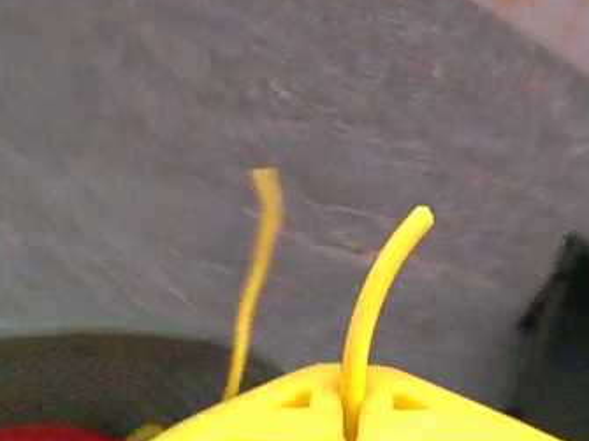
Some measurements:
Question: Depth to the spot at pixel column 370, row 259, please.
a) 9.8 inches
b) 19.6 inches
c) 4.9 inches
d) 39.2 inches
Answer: b

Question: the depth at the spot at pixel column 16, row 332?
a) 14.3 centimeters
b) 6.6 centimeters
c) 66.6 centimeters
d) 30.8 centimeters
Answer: a

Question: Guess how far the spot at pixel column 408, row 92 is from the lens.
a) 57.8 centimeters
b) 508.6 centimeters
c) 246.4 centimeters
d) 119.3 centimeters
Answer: a

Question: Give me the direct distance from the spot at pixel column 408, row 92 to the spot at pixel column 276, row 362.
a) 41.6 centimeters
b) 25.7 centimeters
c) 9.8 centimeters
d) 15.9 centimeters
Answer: b

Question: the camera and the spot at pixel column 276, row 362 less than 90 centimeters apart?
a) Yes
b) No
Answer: a

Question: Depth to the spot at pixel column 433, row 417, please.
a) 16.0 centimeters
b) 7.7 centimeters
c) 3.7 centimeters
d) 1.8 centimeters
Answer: b

